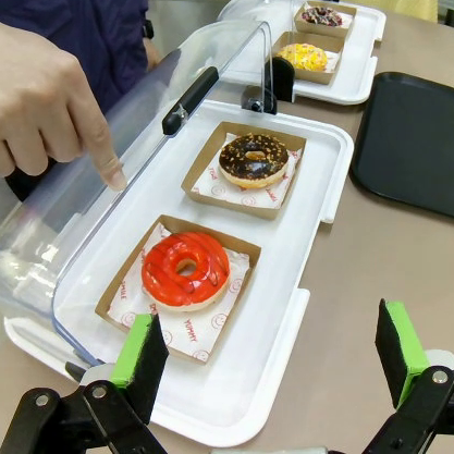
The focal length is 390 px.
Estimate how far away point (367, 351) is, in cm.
38.1
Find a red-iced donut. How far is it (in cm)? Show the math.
Pixel: (175, 291)
Opposite edges: (142, 271), (229, 271)
Size in pixels = 229 - 142 = 87 px
True size ≈ 9.4 cm
Distance = focal length × true size / size in pixels = 390 × 9.4 / 87 = 42.1 cm
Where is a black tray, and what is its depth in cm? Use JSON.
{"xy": [431, 148], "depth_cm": 58.4}
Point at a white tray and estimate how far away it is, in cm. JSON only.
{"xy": [216, 402], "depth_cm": 34.9}
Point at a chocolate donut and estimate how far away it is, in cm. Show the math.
Pixel: (255, 159)
Opposite edges: (219, 161), (287, 161)
Size in pixels = 287 - 219 = 68 px
True size ≈ 9.3 cm
Distance = focal length × true size / size in pixels = 390 × 9.3 / 68 = 53.3 cm
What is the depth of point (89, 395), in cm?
8.9
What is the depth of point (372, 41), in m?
0.776
